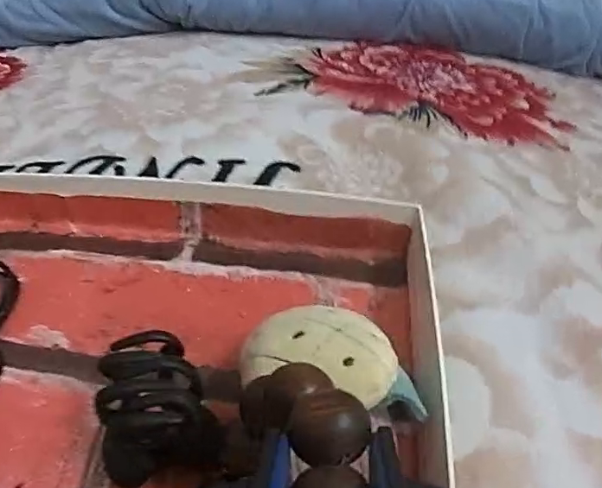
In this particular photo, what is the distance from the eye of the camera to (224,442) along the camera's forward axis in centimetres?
17.7

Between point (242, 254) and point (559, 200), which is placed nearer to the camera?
point (242, 254)

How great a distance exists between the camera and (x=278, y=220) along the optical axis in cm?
28.1

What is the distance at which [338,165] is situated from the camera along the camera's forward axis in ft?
1.17

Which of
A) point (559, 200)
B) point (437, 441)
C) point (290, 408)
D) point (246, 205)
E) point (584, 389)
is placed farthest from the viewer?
point (559, 200)

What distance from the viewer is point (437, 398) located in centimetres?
17.8

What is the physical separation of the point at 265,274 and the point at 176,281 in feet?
0.15

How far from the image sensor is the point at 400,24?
0.59 meters

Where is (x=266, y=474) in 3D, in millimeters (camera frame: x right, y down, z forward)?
(-7, 43, 93)

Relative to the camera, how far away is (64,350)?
0.22 metres

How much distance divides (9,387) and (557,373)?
0.24 meters

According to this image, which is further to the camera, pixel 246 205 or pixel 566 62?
pixel 566 62

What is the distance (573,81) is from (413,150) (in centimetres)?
36.9

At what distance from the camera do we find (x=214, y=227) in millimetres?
286

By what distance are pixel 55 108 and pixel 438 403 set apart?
0.42m

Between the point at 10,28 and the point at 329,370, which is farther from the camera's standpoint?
the point at 10,28

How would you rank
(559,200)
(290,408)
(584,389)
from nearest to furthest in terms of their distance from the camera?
(290,408), (584,389), (559,200)

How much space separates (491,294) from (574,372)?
0.06 metres

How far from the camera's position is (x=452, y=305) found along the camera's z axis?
249 mm

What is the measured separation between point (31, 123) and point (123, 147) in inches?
4.91

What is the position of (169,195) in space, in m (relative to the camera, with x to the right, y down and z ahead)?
(-0.071, -0.027, 0.281)

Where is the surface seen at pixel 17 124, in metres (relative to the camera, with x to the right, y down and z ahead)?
(-0.250, -0.111, 0.417)

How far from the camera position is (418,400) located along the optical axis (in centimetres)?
17.5
